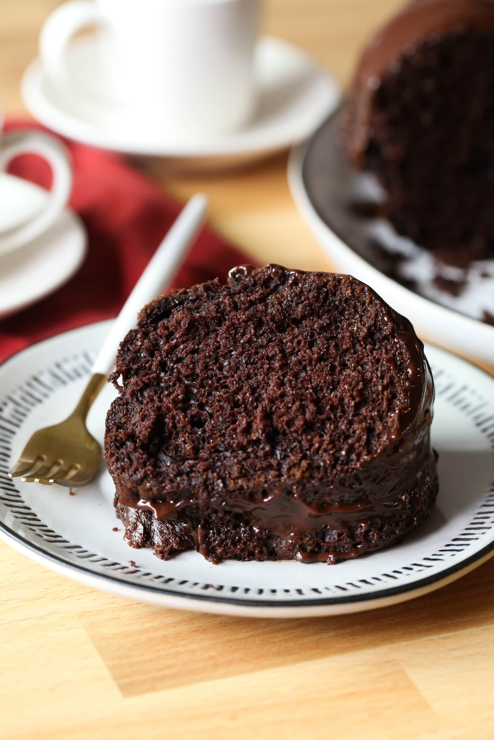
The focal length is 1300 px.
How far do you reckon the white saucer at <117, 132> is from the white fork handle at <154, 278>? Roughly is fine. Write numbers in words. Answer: Eighteen centimetres.
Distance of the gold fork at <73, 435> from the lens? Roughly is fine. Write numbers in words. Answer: Forty-one centimetres.
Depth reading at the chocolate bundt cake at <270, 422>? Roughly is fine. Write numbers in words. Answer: Thirty-eight centimetres.
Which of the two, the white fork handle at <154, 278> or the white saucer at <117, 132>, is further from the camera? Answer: The white saucer.
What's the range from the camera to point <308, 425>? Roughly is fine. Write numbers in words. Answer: Thirty-seven centimetres.
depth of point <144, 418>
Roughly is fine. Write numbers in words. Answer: Thirty-eight centimetres.
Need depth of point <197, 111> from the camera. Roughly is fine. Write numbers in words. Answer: Sixty-one centimetres.
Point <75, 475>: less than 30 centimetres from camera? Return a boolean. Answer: False
